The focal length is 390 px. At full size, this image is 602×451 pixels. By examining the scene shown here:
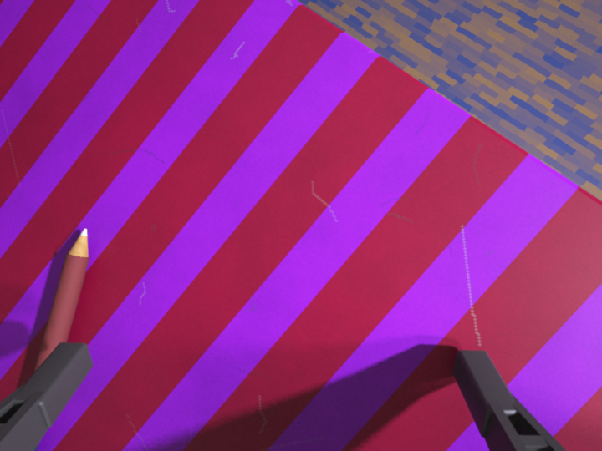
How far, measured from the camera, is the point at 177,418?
13.9 cm

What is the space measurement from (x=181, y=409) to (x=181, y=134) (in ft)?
0.34

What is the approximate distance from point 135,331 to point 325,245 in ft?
0.27

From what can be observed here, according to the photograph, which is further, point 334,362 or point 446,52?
point 446,52

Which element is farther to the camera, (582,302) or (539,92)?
(539,92)

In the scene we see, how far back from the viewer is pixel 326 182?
136mm

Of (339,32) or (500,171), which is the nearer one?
(500,171)

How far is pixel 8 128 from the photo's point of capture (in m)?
0.18

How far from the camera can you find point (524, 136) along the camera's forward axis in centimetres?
94.6

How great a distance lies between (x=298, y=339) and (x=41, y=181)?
5.21 inches

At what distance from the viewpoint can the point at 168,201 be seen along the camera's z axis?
0.15 m

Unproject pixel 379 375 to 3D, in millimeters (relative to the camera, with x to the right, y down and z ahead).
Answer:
(25, 48, 123)

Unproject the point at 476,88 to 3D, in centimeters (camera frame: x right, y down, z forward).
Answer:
(44.9, -35.0, 98.9)

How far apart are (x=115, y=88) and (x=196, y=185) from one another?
0.06 metres

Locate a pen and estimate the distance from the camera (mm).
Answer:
[65, 299], 149 mm

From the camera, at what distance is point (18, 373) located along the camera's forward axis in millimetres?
160

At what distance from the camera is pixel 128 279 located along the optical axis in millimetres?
152

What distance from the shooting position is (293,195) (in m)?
0.14
